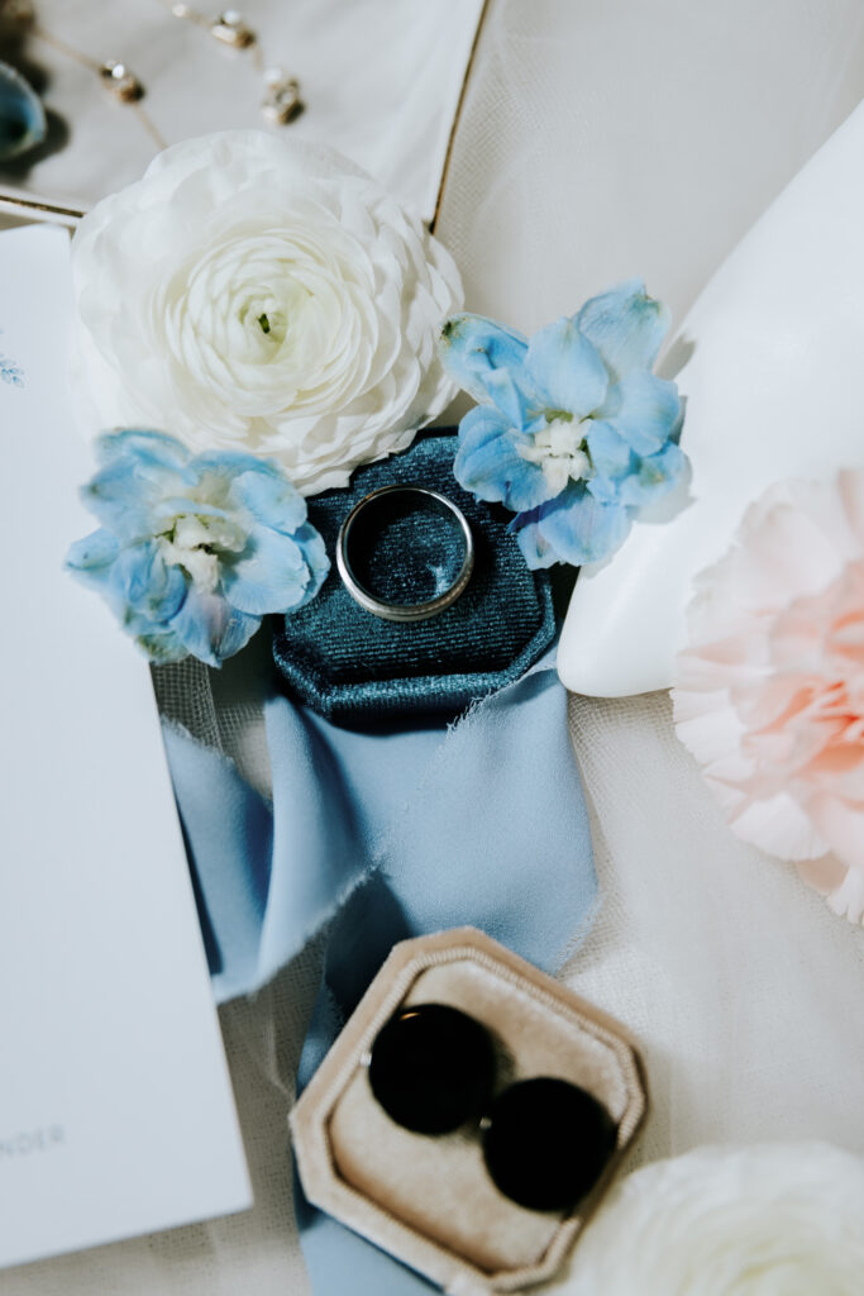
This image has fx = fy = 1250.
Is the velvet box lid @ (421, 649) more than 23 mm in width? Yes.
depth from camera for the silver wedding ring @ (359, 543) About 202 mm.
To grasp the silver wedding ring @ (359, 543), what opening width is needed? About 22 mm.
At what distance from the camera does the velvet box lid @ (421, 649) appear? About 195 mm.
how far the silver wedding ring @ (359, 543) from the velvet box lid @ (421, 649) About 21 mm.
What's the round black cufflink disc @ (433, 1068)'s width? About 18 mm.
